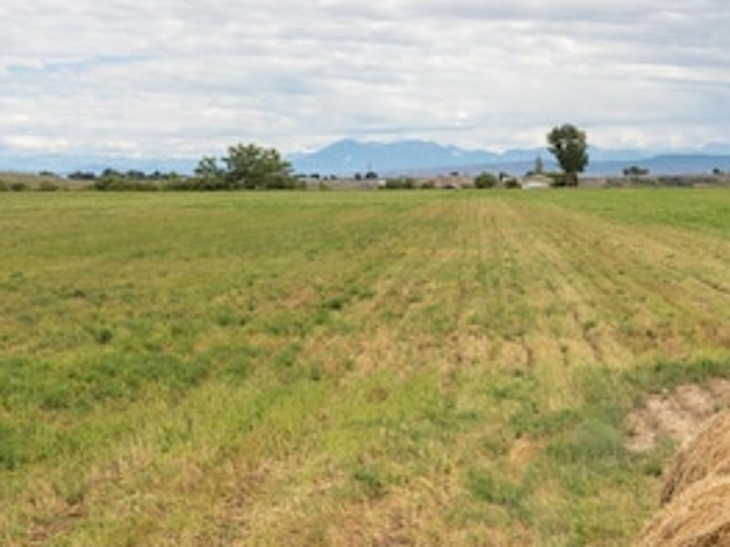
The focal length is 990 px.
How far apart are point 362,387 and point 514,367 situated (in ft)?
8.62

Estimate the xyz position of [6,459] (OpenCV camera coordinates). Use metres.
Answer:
(-3.80, 2.04, 11.82)

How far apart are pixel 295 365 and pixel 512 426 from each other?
5.10 m

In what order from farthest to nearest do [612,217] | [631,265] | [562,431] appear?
[612,217], [631,265], [562,431]

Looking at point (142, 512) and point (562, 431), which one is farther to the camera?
point (562, 431)

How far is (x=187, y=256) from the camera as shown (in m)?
35.5

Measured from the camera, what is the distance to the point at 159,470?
11.2 metres

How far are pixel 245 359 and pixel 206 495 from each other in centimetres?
668

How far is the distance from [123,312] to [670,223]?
3550 cm

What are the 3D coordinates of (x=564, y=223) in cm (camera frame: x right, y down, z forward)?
(1086, -272, 5302)

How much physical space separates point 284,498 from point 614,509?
129 inches

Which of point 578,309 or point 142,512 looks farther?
point 578,309

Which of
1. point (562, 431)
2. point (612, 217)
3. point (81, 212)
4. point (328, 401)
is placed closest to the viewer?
point (562, 431)

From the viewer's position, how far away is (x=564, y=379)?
589 inches

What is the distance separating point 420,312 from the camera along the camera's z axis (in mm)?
22067

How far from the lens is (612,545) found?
331 inches

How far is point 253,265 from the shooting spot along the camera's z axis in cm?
3234

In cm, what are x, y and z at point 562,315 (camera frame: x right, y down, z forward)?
(425, 91, 2104)

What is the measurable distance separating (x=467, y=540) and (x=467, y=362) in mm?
7796

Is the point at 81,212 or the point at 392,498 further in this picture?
the point at 81,212

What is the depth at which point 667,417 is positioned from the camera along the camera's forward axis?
12.7m

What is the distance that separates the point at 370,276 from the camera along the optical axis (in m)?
29.4

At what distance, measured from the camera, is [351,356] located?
1735 centimetres
